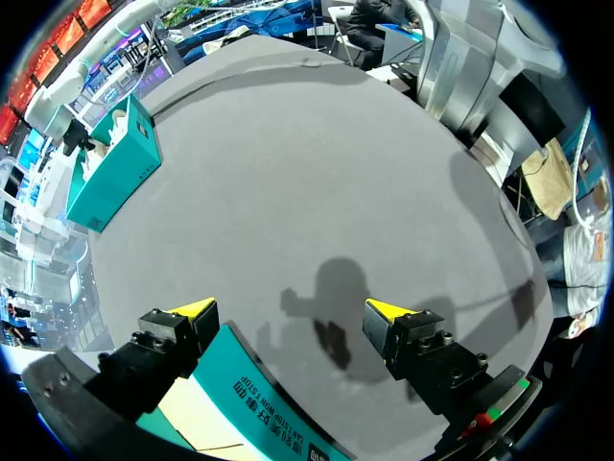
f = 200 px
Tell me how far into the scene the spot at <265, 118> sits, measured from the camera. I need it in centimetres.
40.1 cm.
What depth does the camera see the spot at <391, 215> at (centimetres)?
30.7 cm.
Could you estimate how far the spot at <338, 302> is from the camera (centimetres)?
27.8 cm.
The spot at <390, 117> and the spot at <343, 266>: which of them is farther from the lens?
The spot at <390, 117>.
